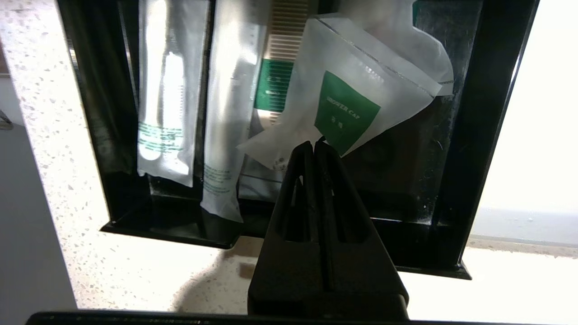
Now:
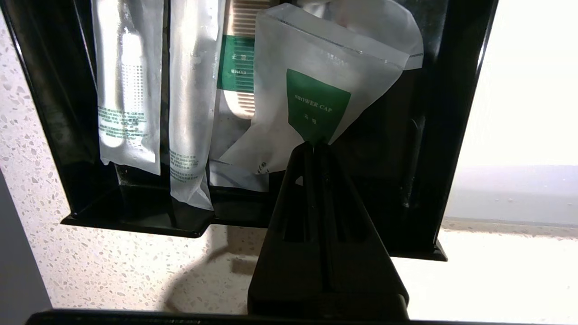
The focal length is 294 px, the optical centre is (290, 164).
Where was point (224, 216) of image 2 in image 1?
[252, 228]
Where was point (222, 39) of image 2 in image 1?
[260, 63]
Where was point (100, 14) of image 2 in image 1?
[148, 38]
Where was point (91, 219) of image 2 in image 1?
[126, 227]
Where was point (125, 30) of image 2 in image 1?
[170, 52]
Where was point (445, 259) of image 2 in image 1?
[469, 277]
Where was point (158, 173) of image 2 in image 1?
[190, 185]
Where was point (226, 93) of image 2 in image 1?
[259, 112]
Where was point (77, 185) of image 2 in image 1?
[116, 195]
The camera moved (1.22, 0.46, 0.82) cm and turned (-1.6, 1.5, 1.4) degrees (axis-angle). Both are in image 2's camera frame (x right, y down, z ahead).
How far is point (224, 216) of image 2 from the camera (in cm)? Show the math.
Same point in image 1: (252, 228)
Lens distortion: small
With the camera's turn undone = (252, 228) rotated by (1.6, -1.5, -1.4) degrees = (246, 221)
Shift in x = 246 - 224 = 22 px
Pixels from centre = 246 - 290 = -44 px
Depth = (focal length * move right - pixels from centre * move ahead) / shift = (294 * 1.22 - (-44) * 0.82) / 22 = (358.68 - (-36.08)) / 22 = 394.76 / 22 = 17.9 cm
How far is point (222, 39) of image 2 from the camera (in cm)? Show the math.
Same point in image 1: (260, 63)
Lens distortion: small
With the camera's turn undone = (260, 63) rotated by (1.6, -1.5, -1.4) degrees = (249, 54)
Shift in x = 249 - 222 = 27 px
Pixels from centre = 249 - 290 = -41 px
Depth = (focal length * move right - pixels from centre * move ahead) / shift = (294 * 1.22 - (-41) * 0.82) / 27 = (358.68 - (-33.62)) / 27 = 392.3 / 27 = 14.5 cm
